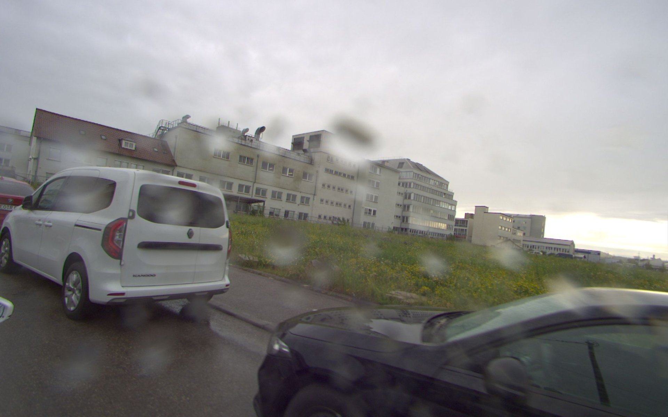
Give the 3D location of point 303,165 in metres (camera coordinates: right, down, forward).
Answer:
(-6.57, -10.16, 69.68)

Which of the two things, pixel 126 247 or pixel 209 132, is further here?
pixel 209 132

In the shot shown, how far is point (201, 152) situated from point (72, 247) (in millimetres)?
55563

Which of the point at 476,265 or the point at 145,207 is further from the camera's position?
the point at 476,265

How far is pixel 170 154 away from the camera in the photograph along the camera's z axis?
54.0 m

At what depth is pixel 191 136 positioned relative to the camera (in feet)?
177

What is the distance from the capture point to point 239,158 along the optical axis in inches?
2356

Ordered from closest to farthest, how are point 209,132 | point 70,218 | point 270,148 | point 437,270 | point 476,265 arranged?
point 70,218 < point 437,270 < point 476,265 < point 209,132 < point 270,148

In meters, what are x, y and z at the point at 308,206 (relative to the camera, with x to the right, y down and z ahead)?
(-5.55, -2.27, 71.44)

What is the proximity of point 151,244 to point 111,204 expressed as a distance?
616mm

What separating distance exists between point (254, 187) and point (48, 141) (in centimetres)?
2889

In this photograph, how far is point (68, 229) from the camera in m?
4.23

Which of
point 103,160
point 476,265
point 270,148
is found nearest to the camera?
point 476,265

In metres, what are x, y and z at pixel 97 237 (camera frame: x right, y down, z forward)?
(-2.67, 0.21, 3.85)

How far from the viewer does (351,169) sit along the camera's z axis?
79.6 m

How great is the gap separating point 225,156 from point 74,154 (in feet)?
67.4

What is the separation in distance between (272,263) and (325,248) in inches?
121

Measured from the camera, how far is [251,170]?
61698 mm

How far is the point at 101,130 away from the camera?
162ft

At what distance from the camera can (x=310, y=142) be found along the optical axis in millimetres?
76023

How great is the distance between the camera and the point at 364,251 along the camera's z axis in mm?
13620

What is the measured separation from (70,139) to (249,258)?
4852cm

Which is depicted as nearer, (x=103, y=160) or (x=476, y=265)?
(x=476, y=265)
